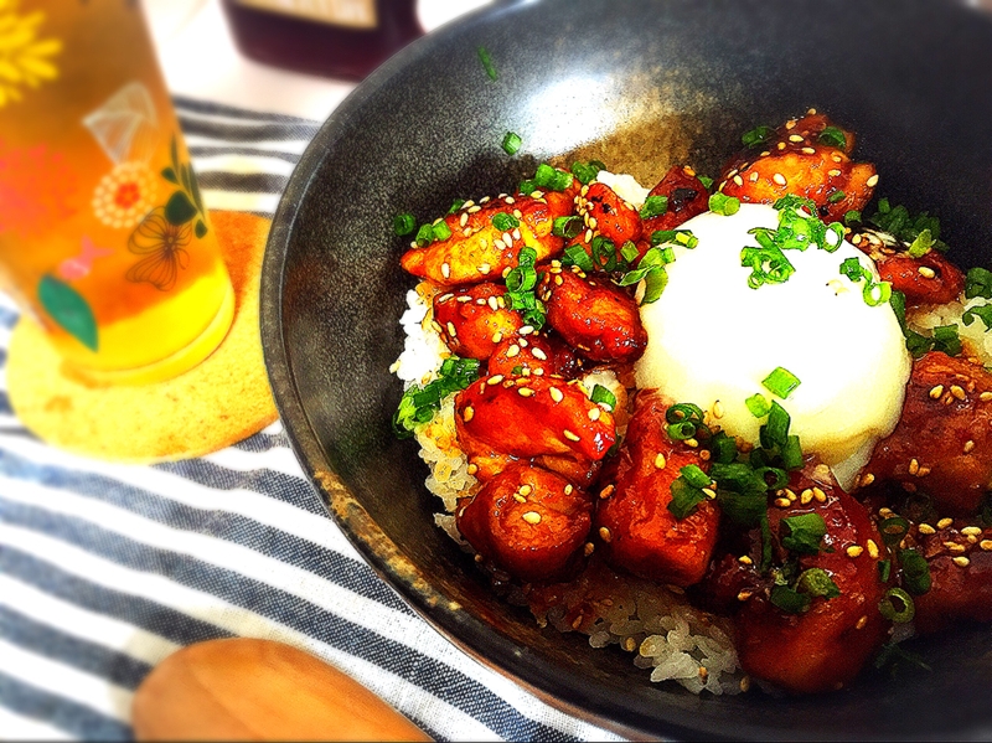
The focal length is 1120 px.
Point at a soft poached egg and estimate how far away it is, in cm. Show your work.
Position in the image: (775, 335)
Edge pixels: (668, 278), (899, 412)
Size in the image = sqrt((899 - 668)^2 + (412 - 278)^2) = 267 px
Actual size: about 5.5 cm
Depth = focal length * actual size / size in the image = 1120 * 5.5 / 267 = 23.1 cm
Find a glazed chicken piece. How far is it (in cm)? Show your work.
Position in the image: (825, 620)
Edge pixels: (795, 690), (850, 496)
Size in the image = sqrt((850 - 795)^2 + (690 - 496)^2) = 202 px
Actual size: about 3.5 cm
Depth = focal length * actual size / size in the image = 1120 * 3.5 / 202 = 19.4 cm
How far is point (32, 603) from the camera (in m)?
0.126
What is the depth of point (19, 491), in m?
0.131
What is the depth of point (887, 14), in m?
0.255
